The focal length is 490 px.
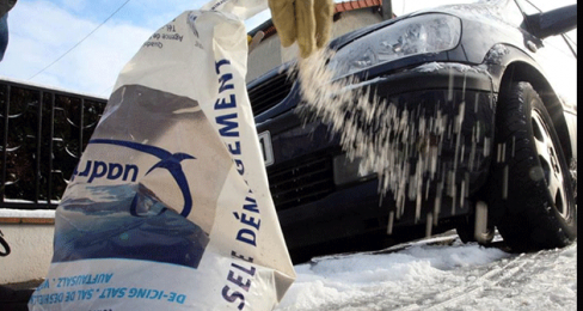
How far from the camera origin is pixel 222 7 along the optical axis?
983 millimetres

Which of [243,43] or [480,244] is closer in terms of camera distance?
[243,43]

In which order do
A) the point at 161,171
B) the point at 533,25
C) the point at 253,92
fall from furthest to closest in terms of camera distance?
1. the point at 533,25
2. the point at 253,92
3. the point at 161,171

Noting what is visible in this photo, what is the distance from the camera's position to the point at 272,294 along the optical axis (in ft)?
2.69

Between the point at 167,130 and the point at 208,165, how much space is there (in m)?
0.10

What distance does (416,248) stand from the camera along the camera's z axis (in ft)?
7.08

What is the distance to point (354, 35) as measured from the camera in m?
2.07

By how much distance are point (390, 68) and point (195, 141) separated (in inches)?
43.9

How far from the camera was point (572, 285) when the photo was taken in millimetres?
1350

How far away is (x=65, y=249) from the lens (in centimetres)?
82

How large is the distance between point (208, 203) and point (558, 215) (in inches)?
63.8

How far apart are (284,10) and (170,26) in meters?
0.29

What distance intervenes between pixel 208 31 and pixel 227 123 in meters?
0.18

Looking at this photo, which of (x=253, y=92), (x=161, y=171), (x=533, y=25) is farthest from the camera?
(x=533, y=25)

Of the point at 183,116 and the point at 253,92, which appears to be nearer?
the point at 183,116

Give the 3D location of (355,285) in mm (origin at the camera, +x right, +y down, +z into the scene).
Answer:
(198, 403, 1515)

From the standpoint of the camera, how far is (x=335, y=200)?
1.78m

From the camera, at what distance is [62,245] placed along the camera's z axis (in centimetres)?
84

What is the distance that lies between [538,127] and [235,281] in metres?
1.69

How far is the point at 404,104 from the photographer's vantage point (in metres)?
1.71

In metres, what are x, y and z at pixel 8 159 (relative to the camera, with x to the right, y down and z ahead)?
(-1.77, 0.03, 2.96)

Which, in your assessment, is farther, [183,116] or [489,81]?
[489,81]

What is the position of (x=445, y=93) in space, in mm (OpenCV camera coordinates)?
(535, -215, 1729)
